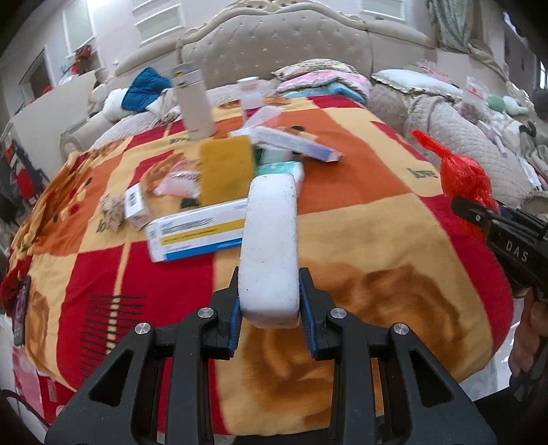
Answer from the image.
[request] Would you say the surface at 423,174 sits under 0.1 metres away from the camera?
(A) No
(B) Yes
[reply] A
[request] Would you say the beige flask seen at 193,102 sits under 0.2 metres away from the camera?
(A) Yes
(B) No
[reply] B
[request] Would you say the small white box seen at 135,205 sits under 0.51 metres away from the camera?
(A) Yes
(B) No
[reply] A
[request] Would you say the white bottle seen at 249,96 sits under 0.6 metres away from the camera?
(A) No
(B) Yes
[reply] B
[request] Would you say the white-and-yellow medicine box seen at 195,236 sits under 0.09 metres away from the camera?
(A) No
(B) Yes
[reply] A
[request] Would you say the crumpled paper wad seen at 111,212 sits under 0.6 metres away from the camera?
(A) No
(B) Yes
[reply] B
